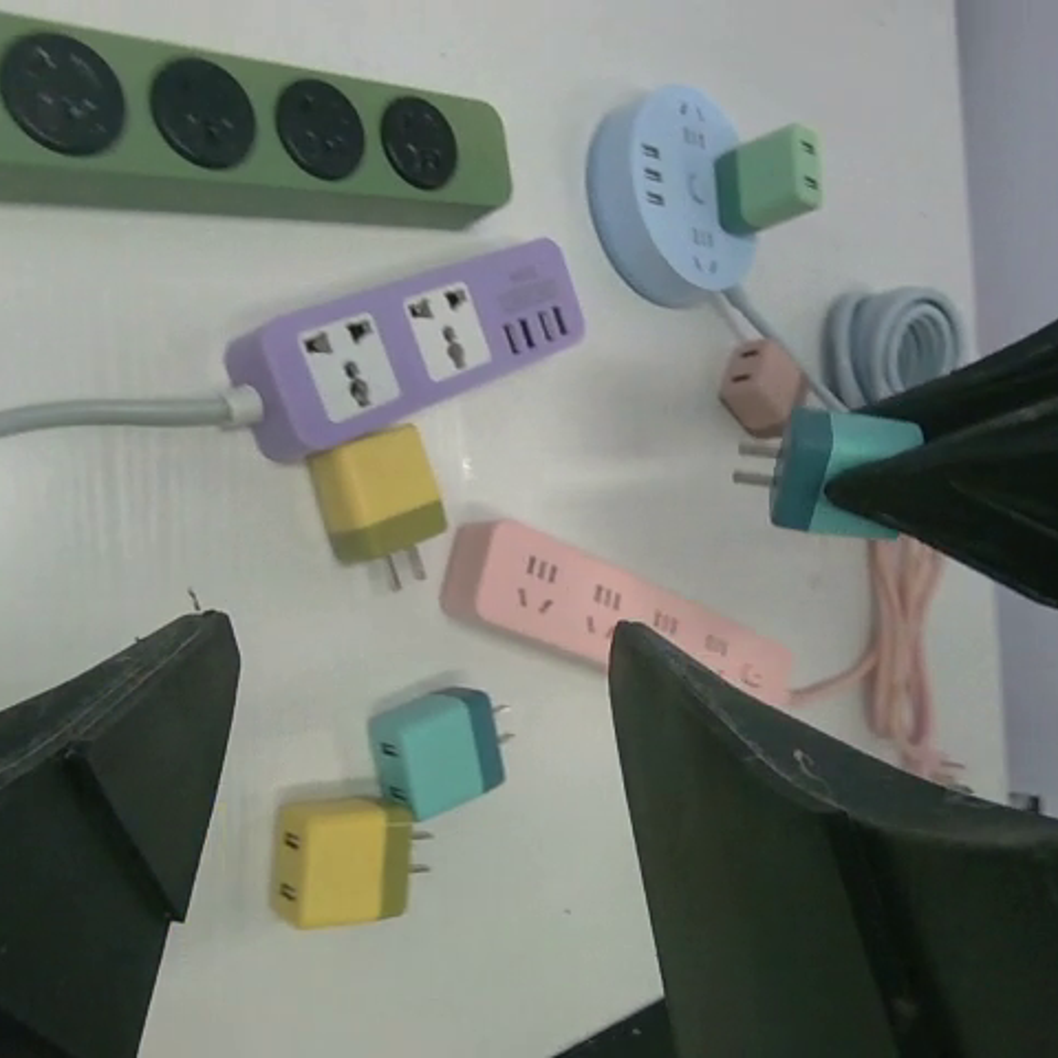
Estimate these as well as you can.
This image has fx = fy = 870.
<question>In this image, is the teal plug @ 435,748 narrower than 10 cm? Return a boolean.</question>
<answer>True</answer>
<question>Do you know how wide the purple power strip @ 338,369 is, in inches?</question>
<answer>Maybe 1.8 in.</answer>
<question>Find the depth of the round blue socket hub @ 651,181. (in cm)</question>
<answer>Maybe 42.6 cm.</answer>
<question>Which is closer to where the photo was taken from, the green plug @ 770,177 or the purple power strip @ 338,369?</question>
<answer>That would be the purple power strip.</answer>
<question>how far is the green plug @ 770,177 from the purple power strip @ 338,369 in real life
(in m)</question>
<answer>Estimated: 0.267 m.</answer>
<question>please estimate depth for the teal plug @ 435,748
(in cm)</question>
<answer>Roughly 33.4 cm from the viewpoint.</answer>
